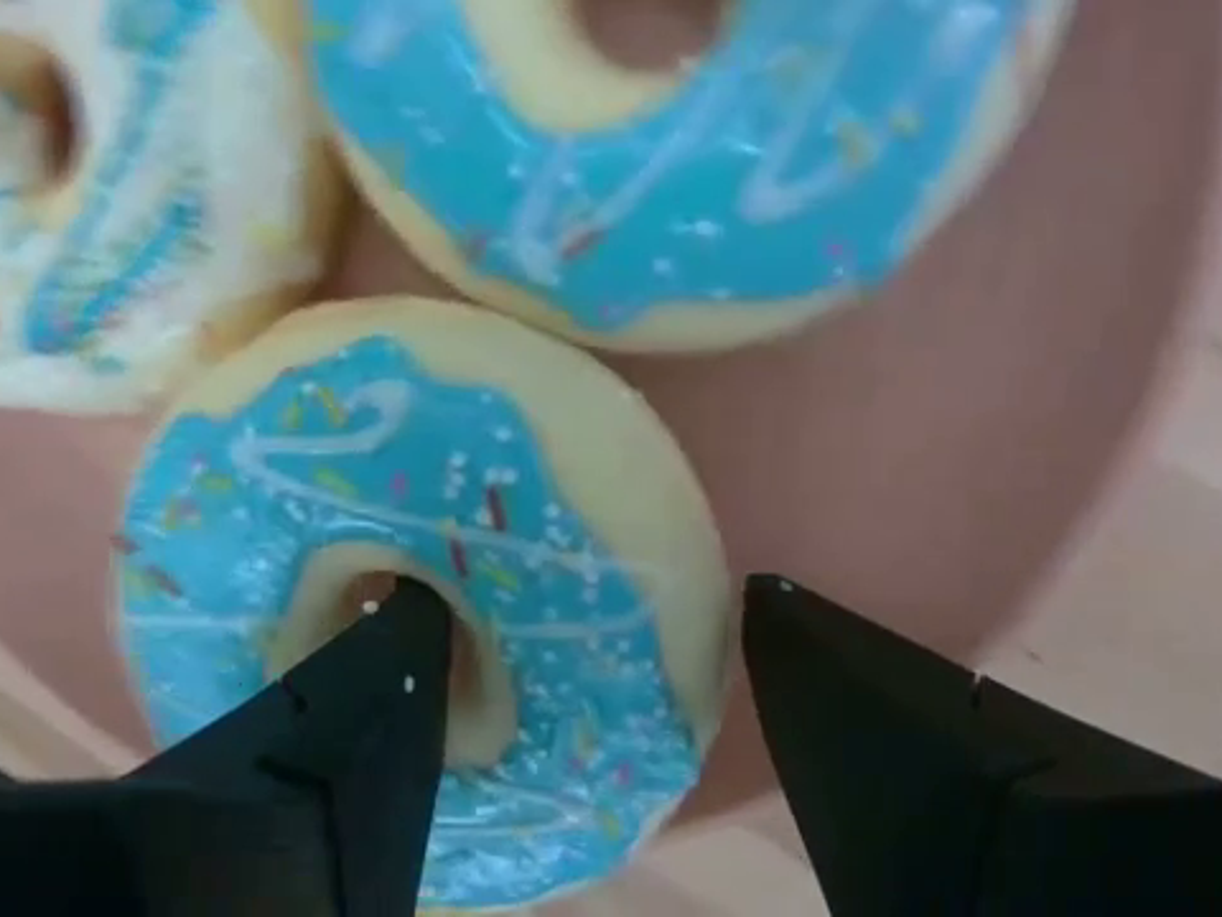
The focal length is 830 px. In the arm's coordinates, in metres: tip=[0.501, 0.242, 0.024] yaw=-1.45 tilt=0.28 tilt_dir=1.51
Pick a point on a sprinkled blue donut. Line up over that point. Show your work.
Sprinkled blue donut: at (383, 457)
Where the gripper would land: (594, 606)
Error right in the image ≈ -0.021 m
Error up in the image ≈ 0.024 m
Image right, in the arm's axes = (cos(yaw), sin(yaw)) = (cos(-1.45), sin(-1.45)) = (0.121, -0.993)
Image up, in the arm's axes = (-sin(yaw), cos(yaw)) = (0.993, 0.121)
Move = error right × image right + error up × image up = -0.021 × (0.121, -0.993) + 0.024 × (0.993, 0.121) = (0.021, 0.024) m
Target = tip + move = (0.501, 0.242) + (0.021, 0.024) = (0.522, 0.266) m
Distance to move = √(0.021² + 0.024²) = 0.032 m
Already lined up (within 0.02 m)? 0.032 ≥ 0.02, so no
